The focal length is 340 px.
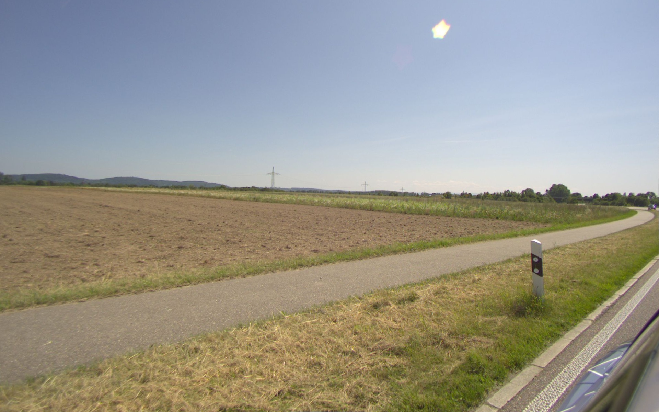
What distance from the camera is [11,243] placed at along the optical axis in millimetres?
11747

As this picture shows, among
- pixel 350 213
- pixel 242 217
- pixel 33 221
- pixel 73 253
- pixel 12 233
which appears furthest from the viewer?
pixel 350 213

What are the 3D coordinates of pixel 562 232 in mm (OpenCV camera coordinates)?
(14543, 1818, 20851)

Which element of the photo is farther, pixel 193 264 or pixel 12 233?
pixel 12 233

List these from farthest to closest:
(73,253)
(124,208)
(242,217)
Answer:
(124,208) > (242,217) > (73,253)

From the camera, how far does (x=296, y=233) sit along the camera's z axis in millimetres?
16860

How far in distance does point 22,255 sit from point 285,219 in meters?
16.0

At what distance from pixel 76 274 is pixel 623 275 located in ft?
39.5

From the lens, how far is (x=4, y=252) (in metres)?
10.6

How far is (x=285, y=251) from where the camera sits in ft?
39.7

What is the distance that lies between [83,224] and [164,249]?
1079cm

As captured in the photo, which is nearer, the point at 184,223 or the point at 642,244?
the point at 642,244

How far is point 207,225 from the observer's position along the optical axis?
1929cm

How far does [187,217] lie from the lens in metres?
25.1

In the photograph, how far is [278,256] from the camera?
36.1ft

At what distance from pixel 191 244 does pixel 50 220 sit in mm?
13819

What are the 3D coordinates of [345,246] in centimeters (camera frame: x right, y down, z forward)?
(81, 170, 1347)

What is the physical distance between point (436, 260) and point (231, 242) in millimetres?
7600

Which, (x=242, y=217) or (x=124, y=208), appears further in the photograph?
(x=124, y=208)

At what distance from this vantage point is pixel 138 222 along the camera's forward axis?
66.8ft

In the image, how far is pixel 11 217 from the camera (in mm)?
21402

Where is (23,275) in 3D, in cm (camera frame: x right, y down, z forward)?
(-689, 162, 779)

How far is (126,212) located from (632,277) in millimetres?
29587
